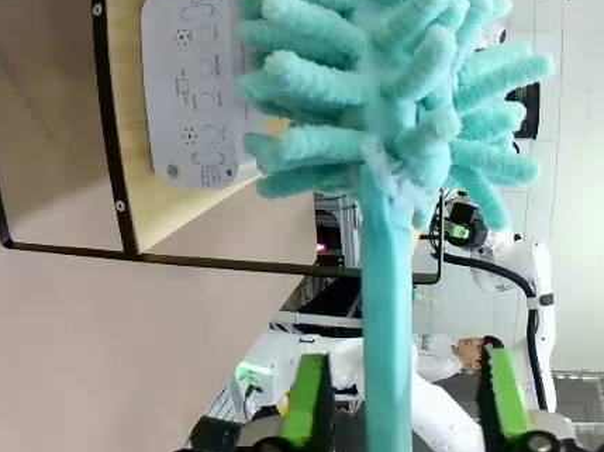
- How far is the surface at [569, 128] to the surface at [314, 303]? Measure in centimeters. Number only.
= 210.3
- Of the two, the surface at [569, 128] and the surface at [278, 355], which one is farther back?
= surface at [569, 128]
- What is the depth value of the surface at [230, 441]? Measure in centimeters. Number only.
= 94.5
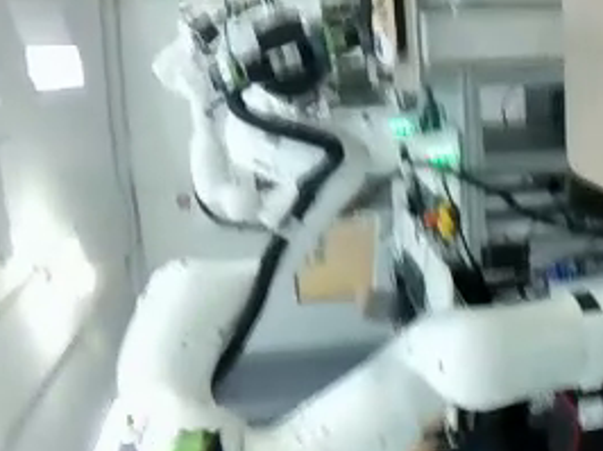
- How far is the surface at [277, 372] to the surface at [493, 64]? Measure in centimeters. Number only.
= 351.0
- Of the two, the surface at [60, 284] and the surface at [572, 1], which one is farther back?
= surface at [60, 284]
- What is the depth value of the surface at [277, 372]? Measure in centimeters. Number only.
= 544.6
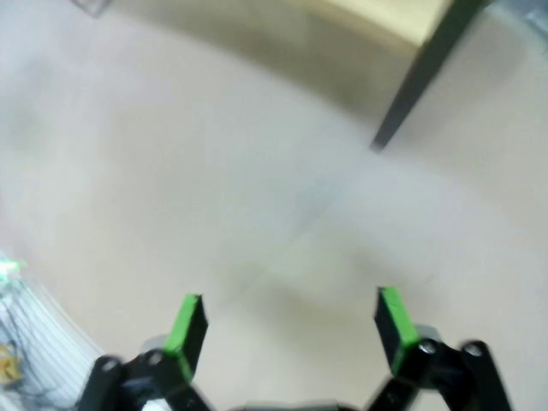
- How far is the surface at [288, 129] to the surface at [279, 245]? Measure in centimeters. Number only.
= 10.3
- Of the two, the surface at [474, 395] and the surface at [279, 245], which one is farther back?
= surface at [279, 245]
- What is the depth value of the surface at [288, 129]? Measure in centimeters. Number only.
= 26.9
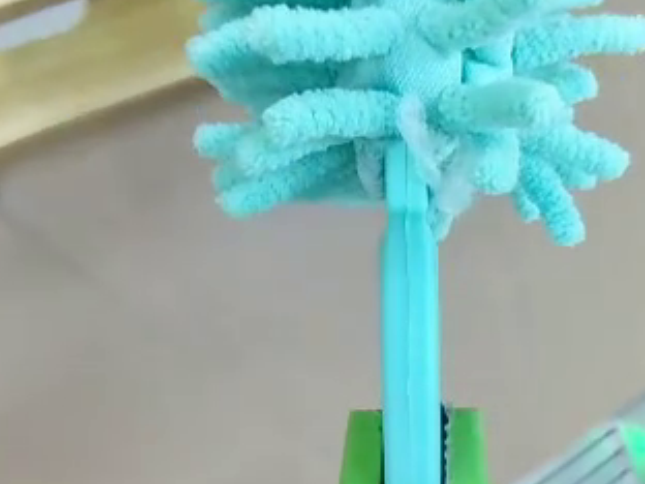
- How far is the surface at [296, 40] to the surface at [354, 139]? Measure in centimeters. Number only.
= 2.3
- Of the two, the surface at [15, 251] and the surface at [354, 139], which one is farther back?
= surface at [15, 251]
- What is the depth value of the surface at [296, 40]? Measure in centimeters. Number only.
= 11.3
